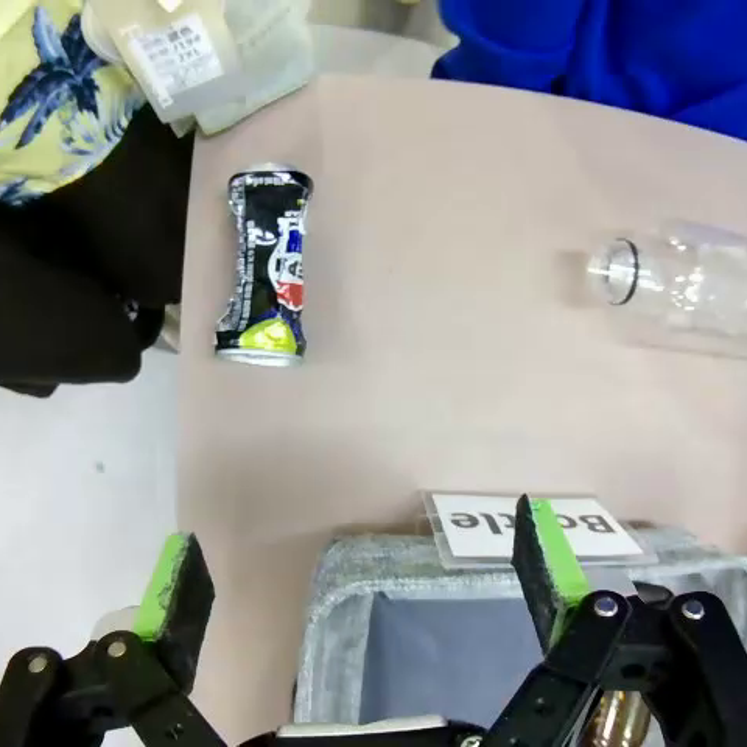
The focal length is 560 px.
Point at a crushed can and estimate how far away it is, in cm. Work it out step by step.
Location: (266, 270)
Edges: (259, 364), (267, 170)
Size in pixels = sqrt((267 - 259)^2 + (364 - 170)^2) = 194 px
Actual size: about 10.9 cm
Depth = focal length * actual size / size in pixels = 560 * 10.9 / 194 = 31.5 cm
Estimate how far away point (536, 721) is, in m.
0.072
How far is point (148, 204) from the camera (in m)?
0.422
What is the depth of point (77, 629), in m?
1.108
